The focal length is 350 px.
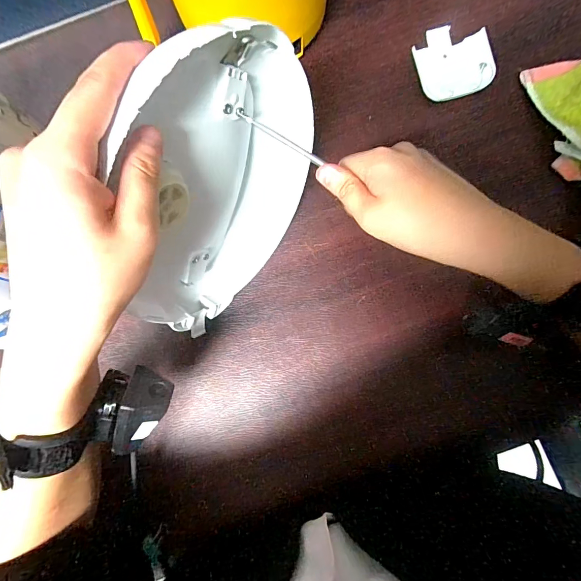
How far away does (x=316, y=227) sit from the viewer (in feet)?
1.189

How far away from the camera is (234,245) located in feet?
1.112

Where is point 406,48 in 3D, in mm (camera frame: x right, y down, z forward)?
(128, -266, 384)

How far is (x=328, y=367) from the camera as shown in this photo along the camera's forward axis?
33.9cm

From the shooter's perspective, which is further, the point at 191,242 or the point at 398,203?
the point at 191,242

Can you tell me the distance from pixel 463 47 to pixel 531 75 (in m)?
0.080

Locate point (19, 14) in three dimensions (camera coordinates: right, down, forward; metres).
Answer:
(-0.361, -0.367, 0.463)

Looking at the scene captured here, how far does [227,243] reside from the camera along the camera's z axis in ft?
1.101

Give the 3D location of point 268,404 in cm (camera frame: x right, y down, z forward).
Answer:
(-2.1, 11.1, 34.1)

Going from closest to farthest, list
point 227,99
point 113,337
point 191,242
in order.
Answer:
1. point 227,99
2. point 191,242
3. point 113,337

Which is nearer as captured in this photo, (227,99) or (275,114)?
(227,99)

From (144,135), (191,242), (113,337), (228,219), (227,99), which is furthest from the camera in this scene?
(113,337)

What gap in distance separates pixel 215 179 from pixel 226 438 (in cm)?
24.2

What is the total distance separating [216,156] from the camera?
256 millimetres

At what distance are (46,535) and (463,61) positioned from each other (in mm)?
566

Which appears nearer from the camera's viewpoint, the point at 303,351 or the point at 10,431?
the point at 10,431

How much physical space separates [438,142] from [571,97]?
0.454ft

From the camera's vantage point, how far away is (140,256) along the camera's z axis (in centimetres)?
17.0

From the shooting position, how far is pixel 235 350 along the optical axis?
35.1cm

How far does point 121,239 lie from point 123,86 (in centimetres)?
7.1

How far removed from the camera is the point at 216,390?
34.6 cm

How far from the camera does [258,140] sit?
0.303 meters

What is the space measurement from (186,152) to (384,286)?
22.2 centimetres
